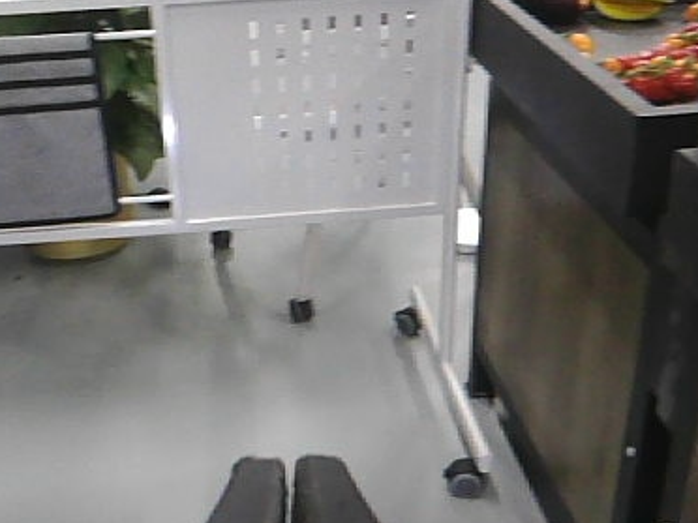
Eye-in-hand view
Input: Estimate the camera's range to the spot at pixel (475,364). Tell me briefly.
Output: Estimated at 1.76 metres.
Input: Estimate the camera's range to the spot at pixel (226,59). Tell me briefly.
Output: Estimated at 1.44 metres.
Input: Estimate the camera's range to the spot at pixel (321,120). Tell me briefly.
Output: Estimated at 1.51 metres.
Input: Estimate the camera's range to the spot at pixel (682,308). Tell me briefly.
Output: Estimated at 0.90 metres.
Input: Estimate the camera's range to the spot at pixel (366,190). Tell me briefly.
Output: Estimated at 1.57 metres.
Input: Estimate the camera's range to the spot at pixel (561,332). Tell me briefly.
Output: Estimated at 1.28 metres.
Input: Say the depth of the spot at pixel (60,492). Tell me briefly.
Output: The camera is 1.56 metres from the spot at pixel (60,492).
